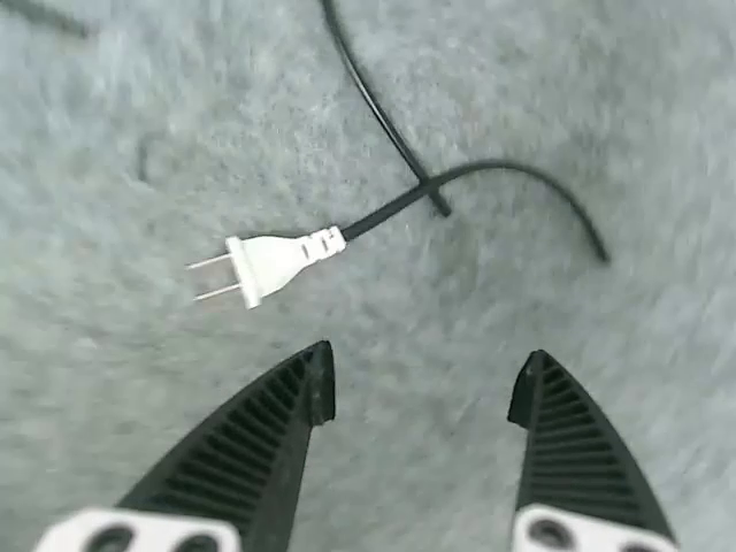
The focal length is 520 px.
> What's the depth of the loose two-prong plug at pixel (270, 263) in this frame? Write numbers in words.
one hundred eighty-seven millimetres
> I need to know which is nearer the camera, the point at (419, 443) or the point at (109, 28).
the point at (109, 28)
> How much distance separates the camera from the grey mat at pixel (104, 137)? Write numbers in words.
one hundred seventy millimetres
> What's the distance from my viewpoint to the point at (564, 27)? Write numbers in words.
one hundred eighty-nine millimetres
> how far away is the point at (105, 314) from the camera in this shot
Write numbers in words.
one hundred eighty-two millimetres
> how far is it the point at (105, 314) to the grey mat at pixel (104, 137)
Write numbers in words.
sixty millimetres
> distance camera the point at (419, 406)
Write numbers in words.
two hundred ten millimetres
